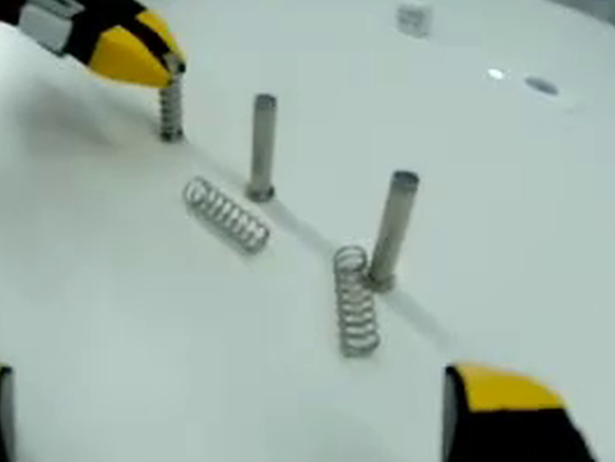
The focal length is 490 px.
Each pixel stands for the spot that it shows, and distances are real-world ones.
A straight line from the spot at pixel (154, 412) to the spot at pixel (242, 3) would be 0.55 m long.
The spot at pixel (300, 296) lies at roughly 0.21 m from the camera.
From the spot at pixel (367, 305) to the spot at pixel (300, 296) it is 0.03 m.
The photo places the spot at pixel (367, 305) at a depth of 0.21 m.
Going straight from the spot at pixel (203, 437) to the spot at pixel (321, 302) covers 0.08 m.
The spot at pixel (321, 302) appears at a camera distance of 0.21 m.
